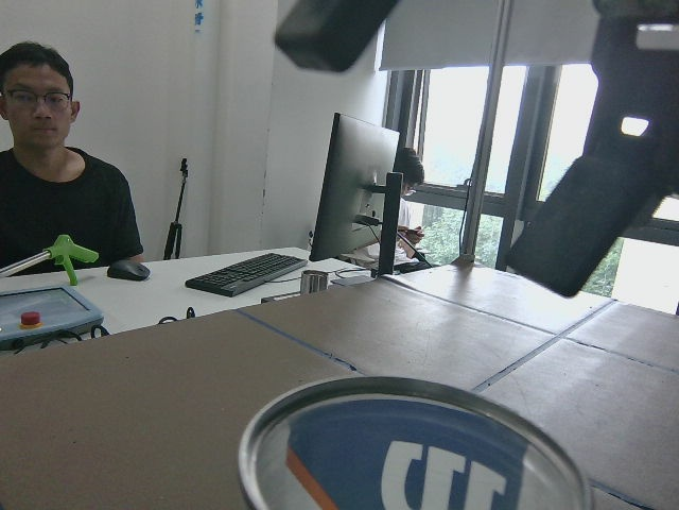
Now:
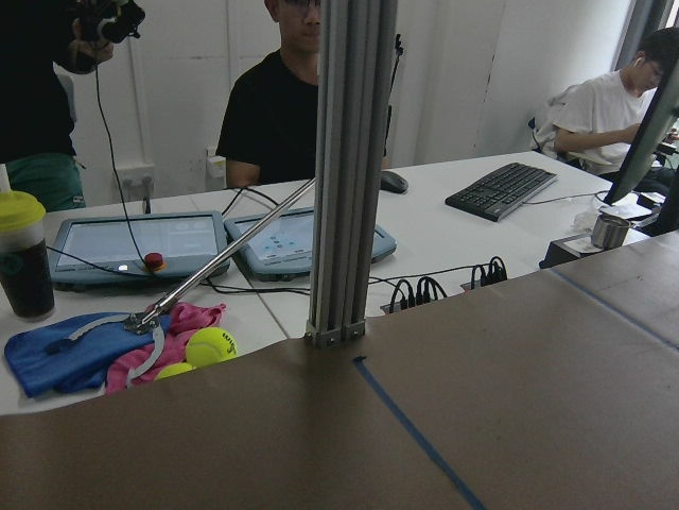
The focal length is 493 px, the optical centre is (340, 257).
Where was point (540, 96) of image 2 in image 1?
[313, 209]
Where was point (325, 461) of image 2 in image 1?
out of view
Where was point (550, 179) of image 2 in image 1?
[298, 263]
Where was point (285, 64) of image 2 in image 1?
[20, 162]
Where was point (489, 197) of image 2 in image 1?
[231, 277]
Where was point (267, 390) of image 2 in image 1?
out of view
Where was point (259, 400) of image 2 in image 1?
out of view
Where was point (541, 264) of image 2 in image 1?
hidden
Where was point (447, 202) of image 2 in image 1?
[187, 284]
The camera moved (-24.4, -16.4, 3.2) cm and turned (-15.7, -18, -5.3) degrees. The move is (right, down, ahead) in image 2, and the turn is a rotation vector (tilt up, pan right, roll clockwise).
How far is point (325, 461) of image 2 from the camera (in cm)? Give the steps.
In image 1: out of view, so can't triangulate
Depth ≈ 44.9 cm
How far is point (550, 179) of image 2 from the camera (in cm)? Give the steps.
In image 1: (298, 263)
Lens distortion: small
Corrected for the turn = (298, 263) rotated by (15.7, 18, 5.3) degrees = (463, 126)
Disparity in x = 463 - 550 = -87 px
Pixels from centre = 463 - 340 = 123 px
Depth = (focal length * move right - pixels from centre * move ahead) / disparity = (493 * (-24.4) - 123 * 3.2) / (-87) = (-12029.2 - 393.6) / (-87) = -12422.8 / (-87) = 142.8 cm
